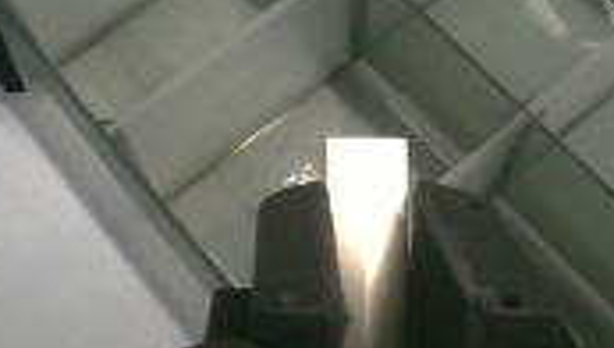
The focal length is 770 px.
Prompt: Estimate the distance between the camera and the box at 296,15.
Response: About 15.9 cm

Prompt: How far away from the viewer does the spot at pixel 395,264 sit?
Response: About 9.9 cm

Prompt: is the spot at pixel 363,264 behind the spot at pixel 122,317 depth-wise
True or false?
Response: False

